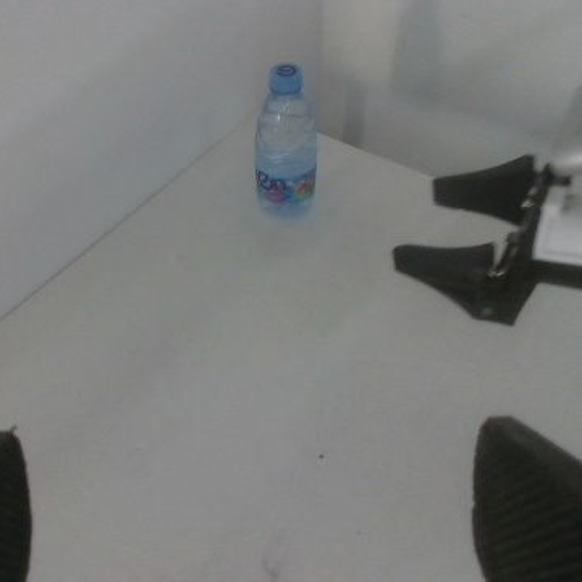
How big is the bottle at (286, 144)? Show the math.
Actual span ≈ 16.1 cm
Endpoints: (286, 63), (286, 214)
Apparent span = 214 − 63 = 151 px
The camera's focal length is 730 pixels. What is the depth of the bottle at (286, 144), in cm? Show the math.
Distance from the camera = focal length × actual span ÷ apparent span = 730 × 16.1 ÷ 151 = 77.8 cm
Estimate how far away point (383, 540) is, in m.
0.560
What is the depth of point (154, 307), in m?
0.749
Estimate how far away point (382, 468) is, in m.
0.600
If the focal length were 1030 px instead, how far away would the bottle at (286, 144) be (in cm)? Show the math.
Distance from the camera = focal length × actual span ÷ apparent span = 1030 × 16.1 ÷ 151 = 109.8 cm
